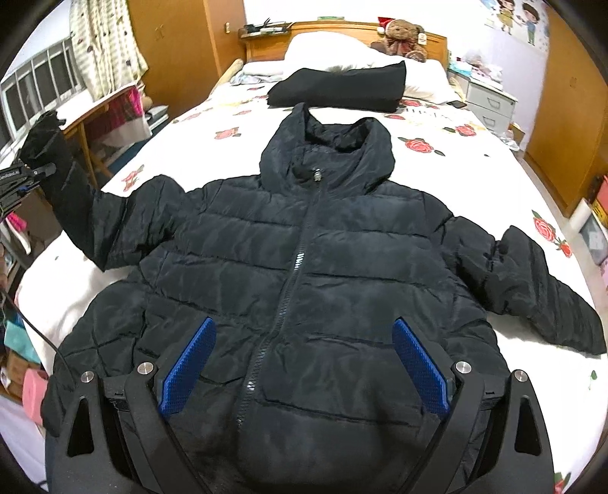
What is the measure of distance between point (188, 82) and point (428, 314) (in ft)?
5.793

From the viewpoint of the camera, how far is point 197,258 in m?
0.279

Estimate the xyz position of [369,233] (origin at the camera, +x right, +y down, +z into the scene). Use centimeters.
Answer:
(8.8, -2.8, 29.9)

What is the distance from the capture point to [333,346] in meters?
0.188

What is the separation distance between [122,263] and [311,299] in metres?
0.284

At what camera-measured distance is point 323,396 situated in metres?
0.151

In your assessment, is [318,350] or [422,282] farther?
[422,282]

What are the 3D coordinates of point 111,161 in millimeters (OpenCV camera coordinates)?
(-1049, -516, 886)

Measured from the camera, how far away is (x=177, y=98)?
3.956ft

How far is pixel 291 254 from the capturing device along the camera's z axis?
0.286 meters

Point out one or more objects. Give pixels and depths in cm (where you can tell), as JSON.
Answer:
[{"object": "white pillow", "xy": [364, 49]}, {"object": "black puffer jacket", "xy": [304, 266], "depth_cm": 27.2}, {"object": "rose-print bed", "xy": [474, 160], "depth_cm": 49.3}, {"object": "folded black garment", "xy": [338, 89], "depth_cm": 69.1}, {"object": "teddy bear", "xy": [402, 34]}]

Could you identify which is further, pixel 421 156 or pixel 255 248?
pixel 421 156

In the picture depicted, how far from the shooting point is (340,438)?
0.125 m

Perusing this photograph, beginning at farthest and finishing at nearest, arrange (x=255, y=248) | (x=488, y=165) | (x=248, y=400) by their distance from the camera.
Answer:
(x=488, y=165) → (x=255, y=248) → (x=248, y=400)

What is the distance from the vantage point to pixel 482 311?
0.655ft

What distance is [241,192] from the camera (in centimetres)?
35.7

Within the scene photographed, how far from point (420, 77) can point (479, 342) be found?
1161 millimetres

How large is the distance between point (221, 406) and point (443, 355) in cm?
15.8
